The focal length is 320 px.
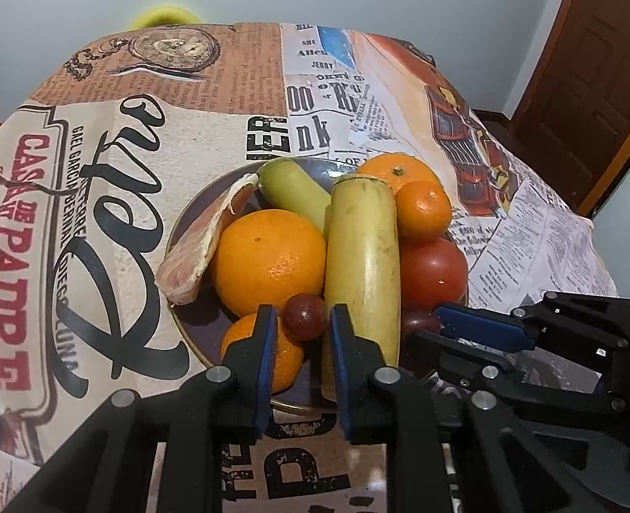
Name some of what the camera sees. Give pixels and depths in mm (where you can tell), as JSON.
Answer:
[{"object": "table", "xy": [74, 221], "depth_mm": 182}, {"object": "fruit wedge", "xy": [193, 257], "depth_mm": 133}, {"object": "dark plate", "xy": [198, 335], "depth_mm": 150}, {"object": "brown door", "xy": [616, 55]}, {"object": "tomato", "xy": [433, 270], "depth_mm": 164}]

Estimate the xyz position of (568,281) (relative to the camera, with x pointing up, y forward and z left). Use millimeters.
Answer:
(-31, 242, -253)

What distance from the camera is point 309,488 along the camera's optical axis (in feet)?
0.418

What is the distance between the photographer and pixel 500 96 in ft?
5.513

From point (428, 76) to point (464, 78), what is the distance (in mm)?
1460

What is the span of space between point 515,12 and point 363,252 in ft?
6.674

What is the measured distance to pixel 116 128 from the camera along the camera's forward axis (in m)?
0.233

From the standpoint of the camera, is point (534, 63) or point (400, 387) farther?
point (534, 63)

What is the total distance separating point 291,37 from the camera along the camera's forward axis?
16.44 inches

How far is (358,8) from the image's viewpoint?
1005mm

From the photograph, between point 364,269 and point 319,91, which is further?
point 319,91

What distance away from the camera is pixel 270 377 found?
0.089m

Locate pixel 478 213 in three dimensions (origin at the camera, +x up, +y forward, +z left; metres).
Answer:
(0.039, 0.270, -0.154)

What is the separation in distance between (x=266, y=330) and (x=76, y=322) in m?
0.134

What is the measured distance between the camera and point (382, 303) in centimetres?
13.2

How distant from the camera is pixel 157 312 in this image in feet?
0.541

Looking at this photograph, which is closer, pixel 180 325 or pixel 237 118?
pixel 180 325

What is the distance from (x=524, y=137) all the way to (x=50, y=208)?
7.744 ft
